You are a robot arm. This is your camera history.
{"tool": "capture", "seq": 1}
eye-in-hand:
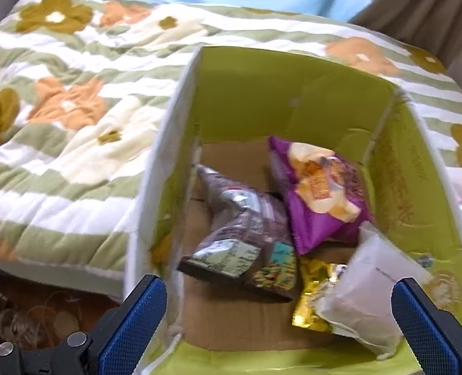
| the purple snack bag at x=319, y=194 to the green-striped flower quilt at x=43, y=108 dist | 71.8 centimetres |
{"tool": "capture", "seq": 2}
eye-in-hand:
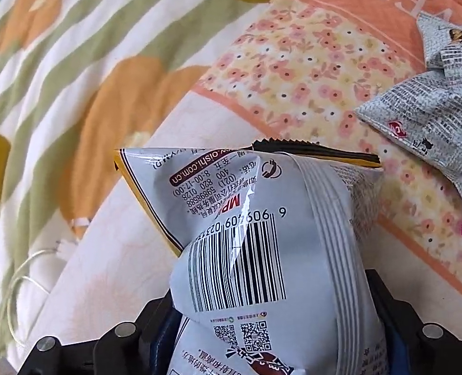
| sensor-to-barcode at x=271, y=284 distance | 7.0 centimetres |
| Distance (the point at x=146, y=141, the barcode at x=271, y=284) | 32.5 centimetres |
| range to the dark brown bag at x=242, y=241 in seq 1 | 22.1 centimetres |
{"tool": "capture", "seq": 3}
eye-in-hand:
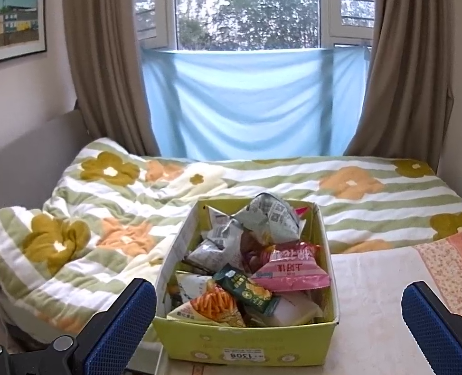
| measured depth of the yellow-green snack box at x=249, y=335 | 34.2 centimetres |
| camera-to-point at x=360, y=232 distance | 93.1 centimetres |
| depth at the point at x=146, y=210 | 119.4 centimetres |
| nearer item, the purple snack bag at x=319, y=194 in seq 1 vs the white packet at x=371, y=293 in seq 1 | The white packet |
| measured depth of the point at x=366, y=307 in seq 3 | 45.2 centimetres |
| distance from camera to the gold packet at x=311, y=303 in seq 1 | 20.9 centimetres |
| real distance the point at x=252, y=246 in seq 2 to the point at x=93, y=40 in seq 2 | 50.3 centimetres |
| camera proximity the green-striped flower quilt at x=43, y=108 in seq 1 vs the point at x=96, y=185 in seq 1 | The point at x=96, y=185 in seq 1 |
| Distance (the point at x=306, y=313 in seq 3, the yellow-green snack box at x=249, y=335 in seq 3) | 9.6 centimetres |
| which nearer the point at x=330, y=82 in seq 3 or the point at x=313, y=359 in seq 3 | The point at x=313, y=359 in seq 3 |
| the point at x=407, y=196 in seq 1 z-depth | 27.3 centimetres |
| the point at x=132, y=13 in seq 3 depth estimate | 146.5 centimetres |
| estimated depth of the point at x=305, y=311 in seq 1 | 20.4 centimetres |
